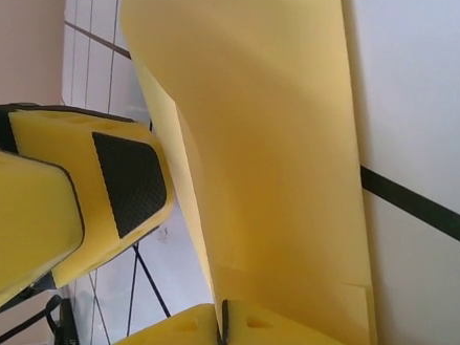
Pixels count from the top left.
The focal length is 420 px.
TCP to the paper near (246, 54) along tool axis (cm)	5
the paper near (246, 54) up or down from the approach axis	up
